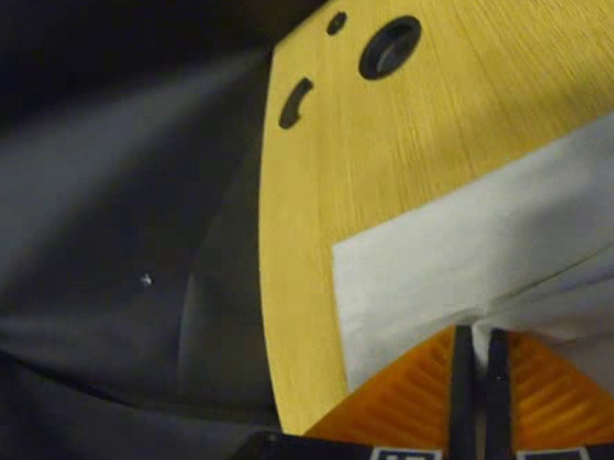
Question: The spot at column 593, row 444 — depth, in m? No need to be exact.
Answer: Approximately 0.07 m

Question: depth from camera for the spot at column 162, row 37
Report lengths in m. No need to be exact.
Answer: Approximately 0.39 m

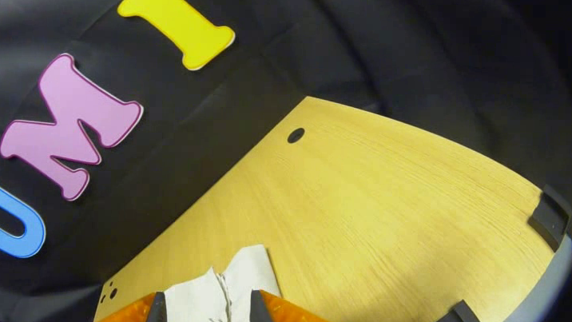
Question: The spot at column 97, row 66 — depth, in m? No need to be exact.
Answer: Approximately 0.44 m

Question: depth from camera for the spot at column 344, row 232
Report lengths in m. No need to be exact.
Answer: Approximately 0.39 m

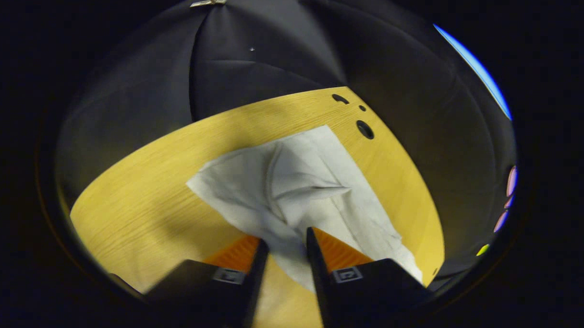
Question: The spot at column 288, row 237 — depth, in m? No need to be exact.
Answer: Approximately 0.13 m

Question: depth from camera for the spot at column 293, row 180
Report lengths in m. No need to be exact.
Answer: Approximately 0.16 m

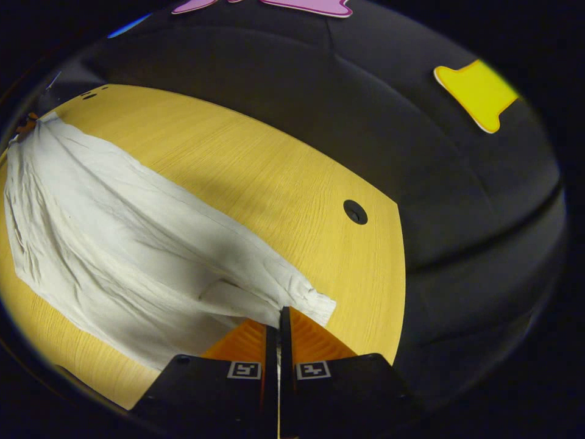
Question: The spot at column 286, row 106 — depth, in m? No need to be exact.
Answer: Approximately 0.32 m

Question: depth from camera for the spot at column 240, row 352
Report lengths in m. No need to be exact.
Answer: Approximately 0.07 m

